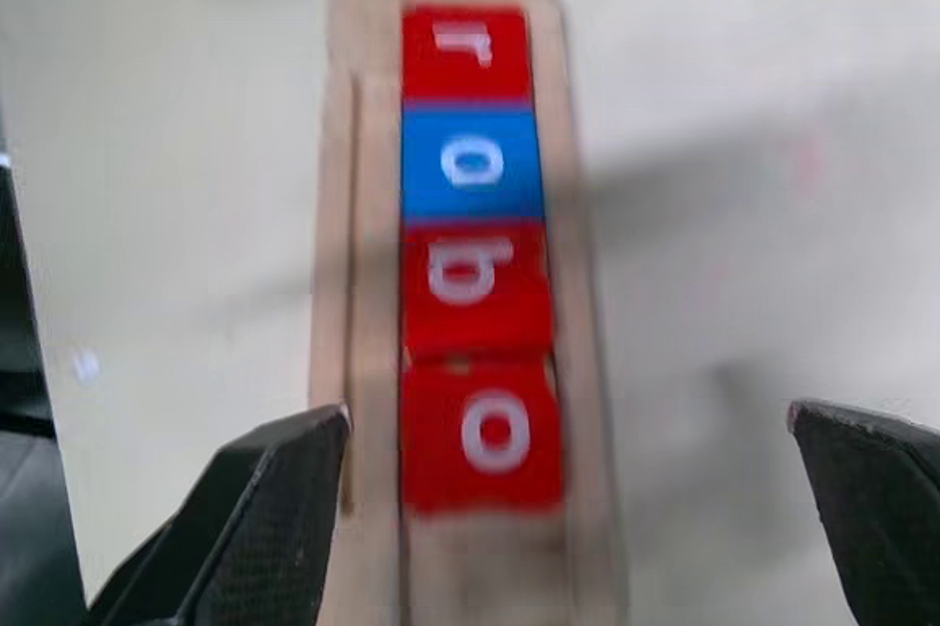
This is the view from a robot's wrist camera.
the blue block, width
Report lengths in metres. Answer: 0.030
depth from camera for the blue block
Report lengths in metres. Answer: 0.140
